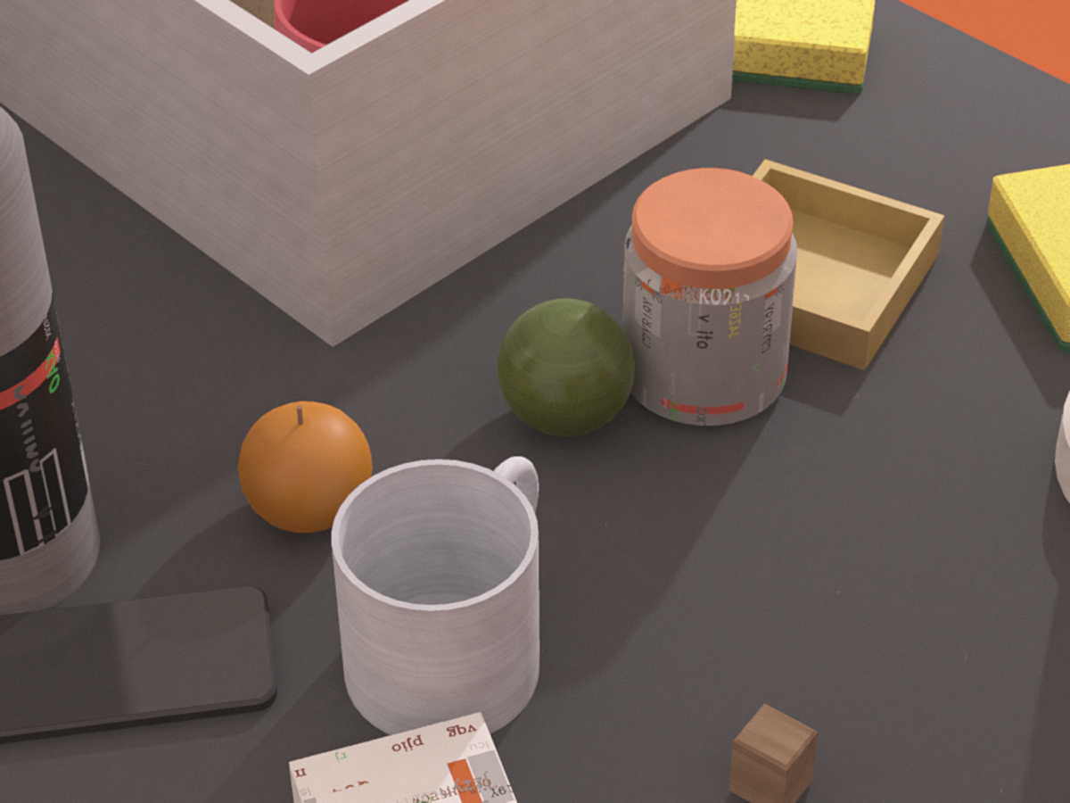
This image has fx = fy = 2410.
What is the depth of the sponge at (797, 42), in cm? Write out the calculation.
Physical size ≈ 7.5 cm
Opposite edges: (735, 39), (868, 47)
Size in pixels = sqrt((868 - 735)^2 + (47 - 39)^2) = 133 px
Distance = focal length * physical size / size in pixels = 2410 * 7.5 / 133 = 135.9 cm
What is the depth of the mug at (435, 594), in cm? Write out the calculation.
Physical size ≈ 11.3 cm
Opposite edges: (434, 459), (437, 722)
Size in pixels = sqrt((437 - 434)^2 + (722 - 459)^2) = 263 px
Distance = focal length * physical size / size in pixels = 2410 * 11.3 / 263 = 103.5 cm
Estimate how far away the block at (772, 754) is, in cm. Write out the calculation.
Physical size ≈ 3.6 cm
Opposite edges: (732, 750), (814, 760)
Size in pixels = sqrt((814 - 732)^2 + (760 - 750)^2) = 83 px
Distance = focal length * physical size / size in pixels = 2410 * 3.6 / 83 = 104.5 cm
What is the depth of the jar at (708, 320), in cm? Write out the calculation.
Physical size ≈ 12.5 cm
Opposite edges: (706, 425), (712, 168)
Size in pixels = sqrt((712 - 706)^2 + (425 - 168)^2) = 257 px
Distance = focal length * physical size / size in pixels = 2410 * 12.5 / 257 = 117.2 cm
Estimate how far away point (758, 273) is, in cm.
112.3
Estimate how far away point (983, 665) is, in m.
1.075
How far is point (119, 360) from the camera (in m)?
1.224
